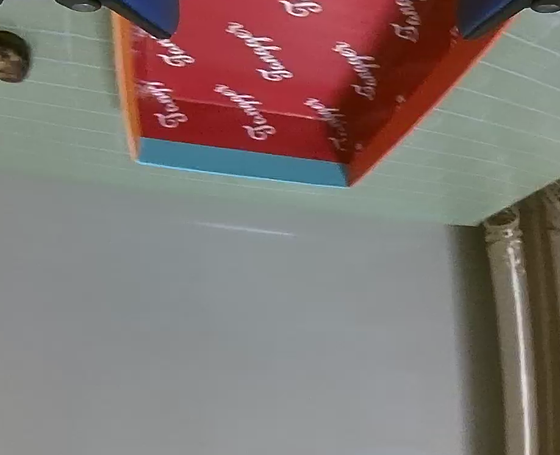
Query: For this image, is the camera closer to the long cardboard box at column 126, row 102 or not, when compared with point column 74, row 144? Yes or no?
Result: Yes.
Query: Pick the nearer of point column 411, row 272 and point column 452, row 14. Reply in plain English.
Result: Of point column 411, row 272 and point column 452, row 14, the one in front from the camera's view is point column 452, row 14.
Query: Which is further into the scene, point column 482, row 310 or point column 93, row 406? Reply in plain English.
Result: Of the pair point column 482, row 310 and point column 93, row 406, the one farther out is point column 482, row 310.
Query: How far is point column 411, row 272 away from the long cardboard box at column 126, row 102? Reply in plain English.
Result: The straight-line distance between point column 411, row 272 and the long cardboard box at column 126, row 102 is 20.3 inches.
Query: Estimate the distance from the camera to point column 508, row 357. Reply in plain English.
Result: The camera's distance to point column 508, row 357 comes out to 23.2 inches.
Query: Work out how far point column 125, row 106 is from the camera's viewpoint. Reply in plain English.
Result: The distance from the camera to point column 125, row 106 is 9.2 inches.
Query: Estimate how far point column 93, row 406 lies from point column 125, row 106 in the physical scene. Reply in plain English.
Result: The straight-line distance between point column 125, row 106 and point column 93, row 406 is 15.0 inches.
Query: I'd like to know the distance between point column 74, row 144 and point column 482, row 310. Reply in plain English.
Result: A straight line from point column 74, row 144 to point column 482, row 310 would be 23.8 inches long.
